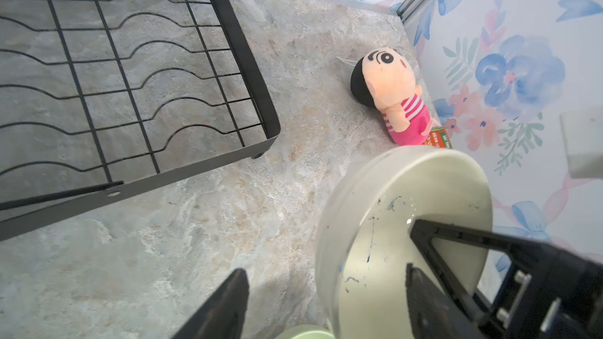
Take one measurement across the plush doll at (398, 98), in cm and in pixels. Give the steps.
Real span ≈ 16.5 cm
Edge pixels: (362, 58), (429, 132)
Span in pixels = √((429 - 362)² + (132 - 58)²) = 100 px
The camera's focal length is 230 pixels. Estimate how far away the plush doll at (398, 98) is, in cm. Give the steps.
Depth = focal length × real span / span in pixels = 230 × 16.5 / 100 = 38.0 cm
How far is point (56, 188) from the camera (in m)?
0.216
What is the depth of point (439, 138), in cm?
50.7
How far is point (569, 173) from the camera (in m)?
0.422
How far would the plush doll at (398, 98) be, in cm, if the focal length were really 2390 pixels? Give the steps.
Depth = focal length × real span / span in pixels = 2390 × 16.5 / 100 = 394.4 cm
